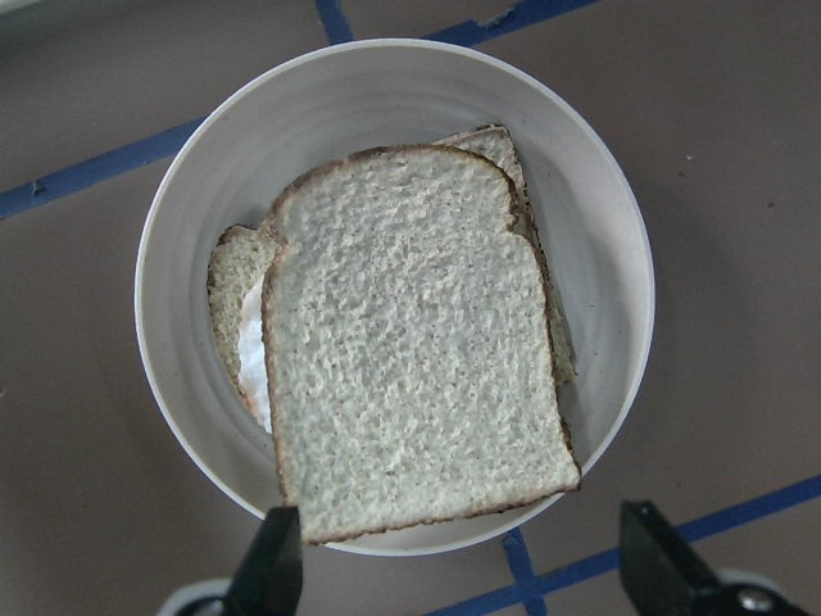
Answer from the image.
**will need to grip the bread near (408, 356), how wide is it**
Maybe 4.0 in.

